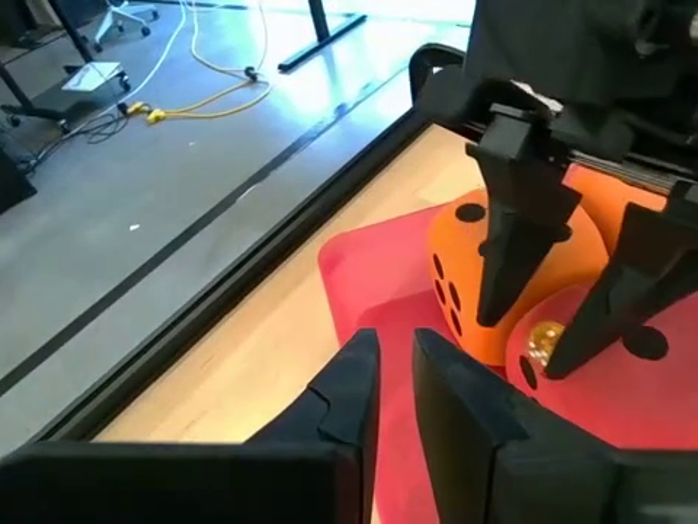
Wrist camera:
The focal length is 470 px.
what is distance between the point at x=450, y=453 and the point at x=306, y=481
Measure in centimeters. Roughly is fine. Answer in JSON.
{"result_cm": 5}
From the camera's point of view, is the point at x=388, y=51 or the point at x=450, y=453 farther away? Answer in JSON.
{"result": "point at x=388, y=51"}
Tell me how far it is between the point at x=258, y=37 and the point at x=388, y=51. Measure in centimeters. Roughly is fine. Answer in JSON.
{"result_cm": 96}
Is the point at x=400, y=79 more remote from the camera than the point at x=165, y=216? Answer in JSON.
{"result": true}
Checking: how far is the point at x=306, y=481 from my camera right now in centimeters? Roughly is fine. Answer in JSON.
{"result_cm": 4}
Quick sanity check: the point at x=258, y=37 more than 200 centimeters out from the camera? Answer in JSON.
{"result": true}
